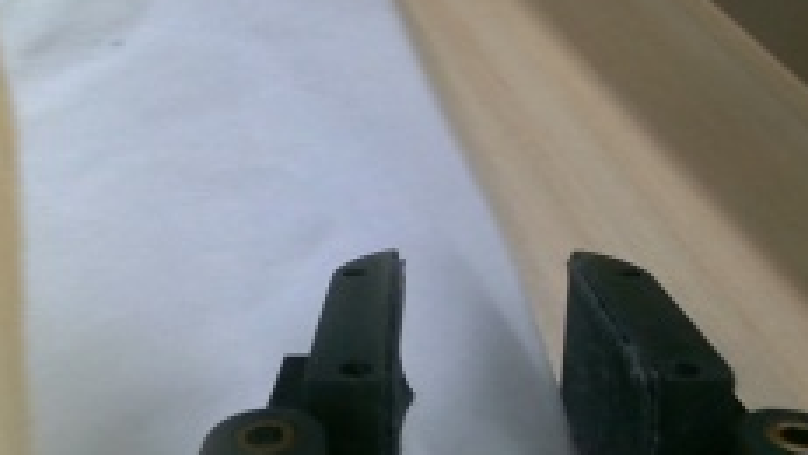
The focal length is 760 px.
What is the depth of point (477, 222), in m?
0.140
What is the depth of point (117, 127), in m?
0.157
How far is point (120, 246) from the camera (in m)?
0.143
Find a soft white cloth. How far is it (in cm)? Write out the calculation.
Location: (243, 155)
Edge pixels: (30, 298), (456, 150)
Apparent size = √((456 - 30)² + (298 - 150)²) = 451 px
True size ≈ 8.4 cm
Depth = focal length · true size / apparent size = 760 · 8.4 / 451 = 14.2 cm
